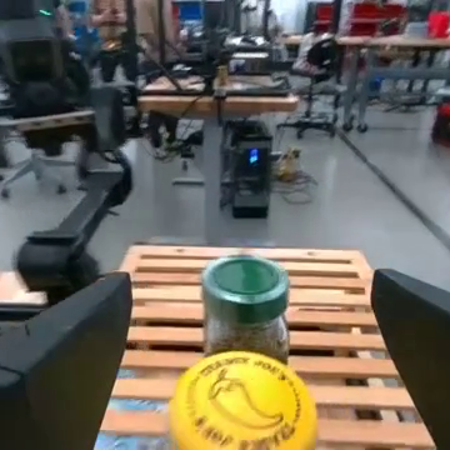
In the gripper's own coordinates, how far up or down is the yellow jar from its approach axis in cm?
5cm down
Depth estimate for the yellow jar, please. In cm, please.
approx. 13cm
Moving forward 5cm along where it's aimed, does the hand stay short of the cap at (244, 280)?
yes
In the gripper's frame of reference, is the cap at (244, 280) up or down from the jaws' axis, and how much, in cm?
4cm down
